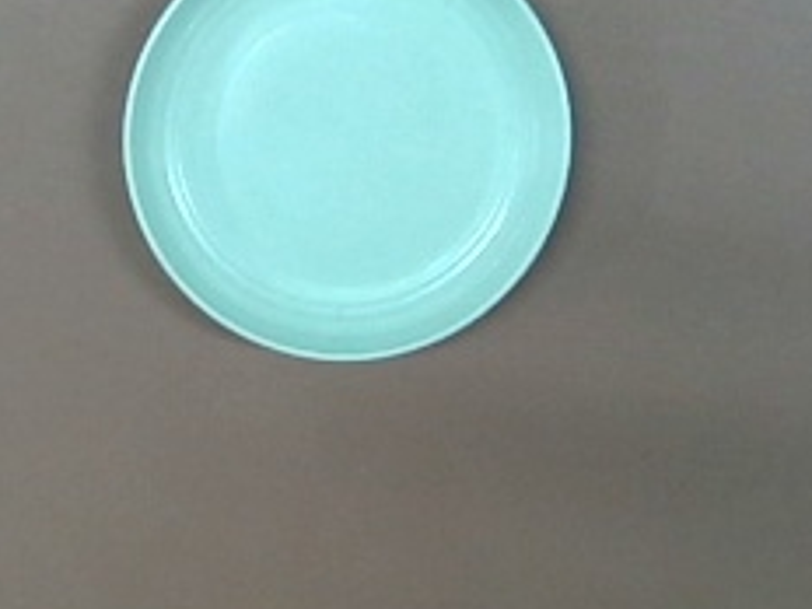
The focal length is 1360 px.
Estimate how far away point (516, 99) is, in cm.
61.3
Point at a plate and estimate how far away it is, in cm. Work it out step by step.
Position in the image: (348, 138)
Edges: (124, 140), (572, 140)
Apparent size = 572 − 124 = 448 px
Physical size ≈ 20.0 cm
Distance = focal length × physical size / apparent size = 1360 × 20.0 / 448 = 60.7 cm
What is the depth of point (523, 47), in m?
0.60
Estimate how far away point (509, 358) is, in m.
0.65
